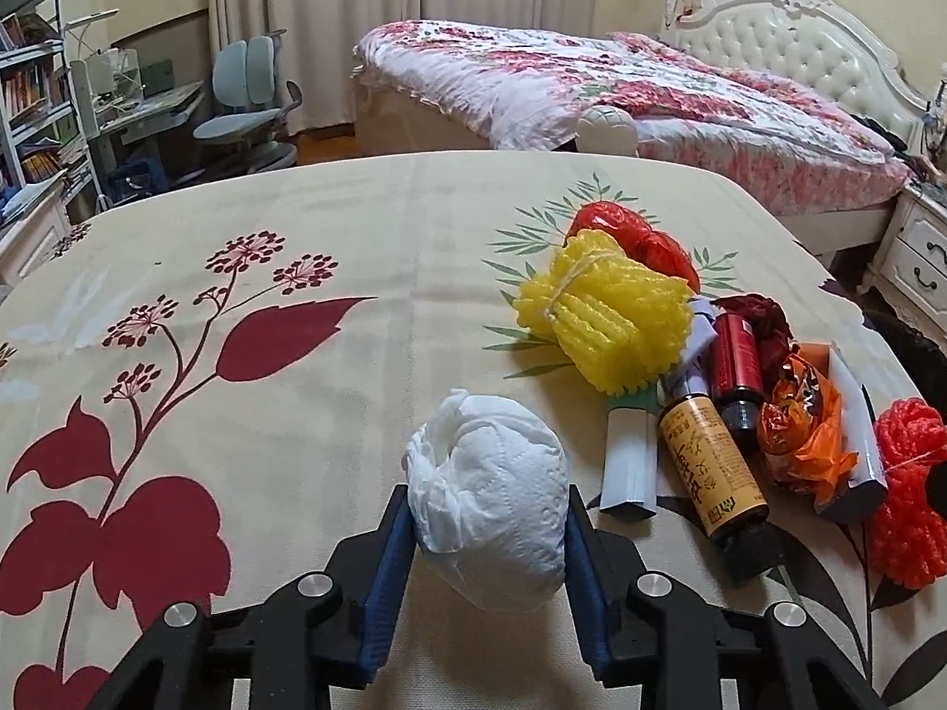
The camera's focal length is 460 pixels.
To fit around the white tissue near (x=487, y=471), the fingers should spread 0.04 meters.
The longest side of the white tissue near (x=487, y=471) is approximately 0.05 meters.
